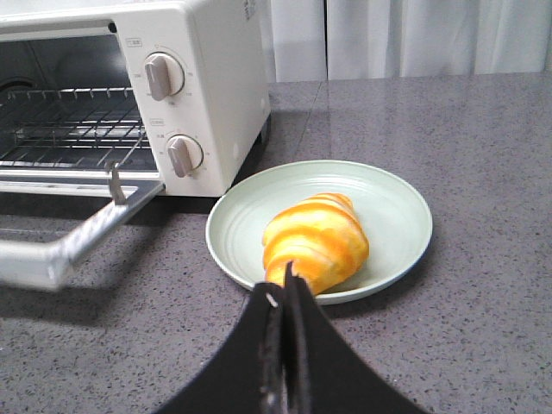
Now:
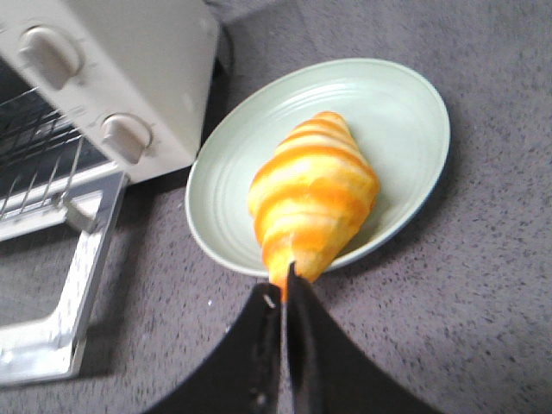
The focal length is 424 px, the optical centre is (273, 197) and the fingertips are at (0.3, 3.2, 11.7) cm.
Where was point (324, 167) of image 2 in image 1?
[335, 222]
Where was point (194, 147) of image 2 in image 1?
[227, 184]
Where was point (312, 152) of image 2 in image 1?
[329, 209]
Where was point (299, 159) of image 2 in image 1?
[318, 211]
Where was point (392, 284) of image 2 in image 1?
[355, 332]
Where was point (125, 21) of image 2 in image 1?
[220, 76]
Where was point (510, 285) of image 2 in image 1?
[445, 359]
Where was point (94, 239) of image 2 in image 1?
[119, 209]
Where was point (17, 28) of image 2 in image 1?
[150, 48]
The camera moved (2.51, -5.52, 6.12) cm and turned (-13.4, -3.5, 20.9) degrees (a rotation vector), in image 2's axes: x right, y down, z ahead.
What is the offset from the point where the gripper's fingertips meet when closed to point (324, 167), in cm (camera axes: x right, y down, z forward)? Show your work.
Match in image 1: (335, 222)
Lens distortion: small
With the camera's turn undone = (335, 222) rotated by (13.4, 3.5, -20.9) degrees = (349, 94)
Disparity in y = 94 - 167 = -73 px
Pixels from centre = 94 - 197 = -103 px
Depth = (focal length * move down - pixels from centre * move ahead) / disparity = (424 * (-5.52) - (-103) * 6.12) / (-73) = (-2340.48 - (-630.36)) / (-73) = -1710.12 / (-73) = 23.4 cm
Right of the camera = (x - centre x) * depth / focal length = (324 - 273) * 23.4 / 424 = 2.8 cm
Down from the camera = (y - centre y) * depth / focal length = (167 - 197) * 23.4 / 424 = -1.7 cm
Offset = (right, down, depth) - fingertips = (2.8, -1.7, 23.4) - (0.3, 3.2, 11.7) = (2.5, -4.9, 11.7) cm
Between the fingers? no
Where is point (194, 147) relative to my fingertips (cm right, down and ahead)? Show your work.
Match in image 1: (227, 184)
Lens distortion: small
With the camera's turn undone = (227, 184) rotated by (13.4, 3.5, -20.9) degrees = (232, 98)
Disparity in y = 98 - 147 = -49 px
Pixels from centre = 98 - 197 = -99 px
Depth = (focal length * move down - pixels from centre * move ahead) / disparity = (424 * (-5.52) - (-99) * 6.12) / (-49) = (-2340.48 - (-605.88)) / (-49) = -1734.6 / (-49) = 35.4 cm
Right of the camera = (x - centre x) * depth / focal length = (194 - 273) * 35.4 / 424 = -6.6 cm
Down from the camera = (y - centre y) * depth / focal length = (147 - 197) * 35.4 / 424 = -4.2 cm
Offset = (right, down, depth) - fingertips = (-6.6, -4.2, 35.4) - (0.3, 3.2, 11.7) = (-6.9, -7.4, 23.7) cm
Between the fingers? no
